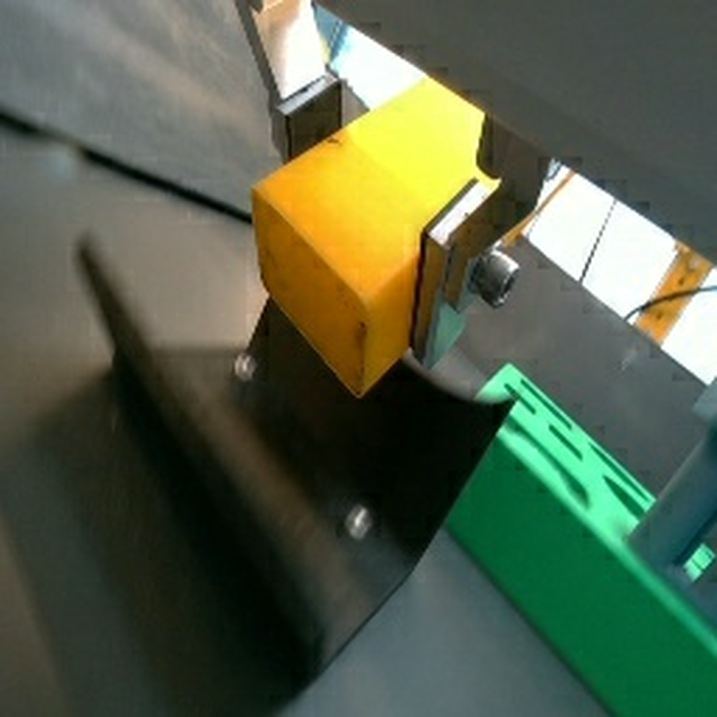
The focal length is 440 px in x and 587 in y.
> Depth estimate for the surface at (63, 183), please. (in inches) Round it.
Somewhere near 10 in.
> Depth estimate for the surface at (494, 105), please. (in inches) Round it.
Somewhere near 3 in.
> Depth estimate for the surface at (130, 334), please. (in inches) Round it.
Somewhere near 5 in.
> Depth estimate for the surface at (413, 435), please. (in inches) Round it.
Somewhere near 7 in.
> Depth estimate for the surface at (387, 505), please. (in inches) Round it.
Somewhere near 8 in.
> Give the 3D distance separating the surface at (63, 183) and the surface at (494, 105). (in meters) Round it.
My estimate is 0.26 m.
